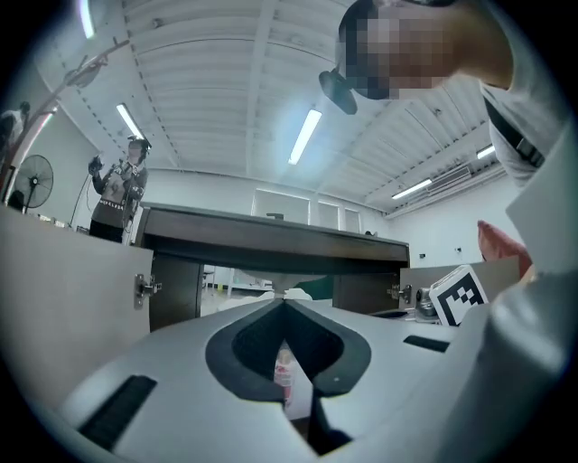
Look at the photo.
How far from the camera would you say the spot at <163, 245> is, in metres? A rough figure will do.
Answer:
0.22 metres
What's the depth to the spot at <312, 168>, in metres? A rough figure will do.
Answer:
3.05 metres
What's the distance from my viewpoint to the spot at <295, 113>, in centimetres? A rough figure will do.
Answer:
173 centimetres
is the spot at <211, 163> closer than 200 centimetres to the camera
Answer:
No
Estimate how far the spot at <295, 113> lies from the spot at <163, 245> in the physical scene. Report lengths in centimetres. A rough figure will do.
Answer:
243 centimetres
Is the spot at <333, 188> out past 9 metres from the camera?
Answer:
No
